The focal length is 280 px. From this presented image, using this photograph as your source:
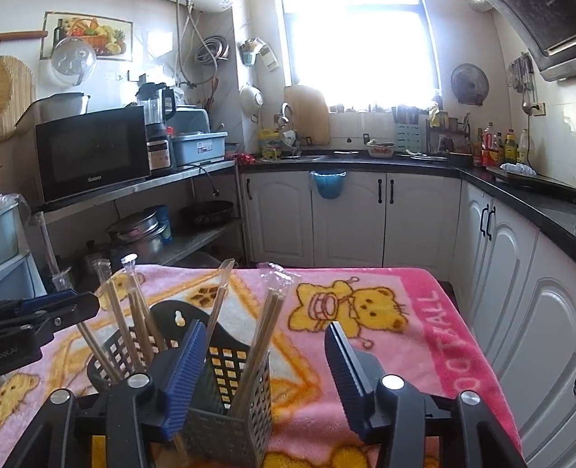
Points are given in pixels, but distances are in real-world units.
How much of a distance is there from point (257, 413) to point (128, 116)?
0.932m

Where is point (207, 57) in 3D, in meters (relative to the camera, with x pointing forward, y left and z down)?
(1.551, 0.511, -1.214)

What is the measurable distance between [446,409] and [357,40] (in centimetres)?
228.2

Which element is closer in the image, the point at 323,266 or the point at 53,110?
the point at 53,110

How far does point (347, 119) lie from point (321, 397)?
1.901 m

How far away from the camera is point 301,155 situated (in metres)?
1.870

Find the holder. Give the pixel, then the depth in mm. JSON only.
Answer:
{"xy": [222, 396], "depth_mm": 264}

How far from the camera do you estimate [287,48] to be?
1858 millimetres

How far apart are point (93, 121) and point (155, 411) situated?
36.70 inches

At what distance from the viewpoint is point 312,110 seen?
1865 millimetres

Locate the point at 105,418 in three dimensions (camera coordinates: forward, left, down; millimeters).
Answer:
(53, 51, 52)

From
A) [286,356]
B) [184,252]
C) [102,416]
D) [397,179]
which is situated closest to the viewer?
[102,416]

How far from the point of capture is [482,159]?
130.5 cm

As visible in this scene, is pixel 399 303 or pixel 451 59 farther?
pixel 451 59

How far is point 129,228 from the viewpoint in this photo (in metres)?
0.935

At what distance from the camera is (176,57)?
1.458 meters

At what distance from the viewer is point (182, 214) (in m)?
1.510

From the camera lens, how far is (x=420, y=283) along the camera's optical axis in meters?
0.540
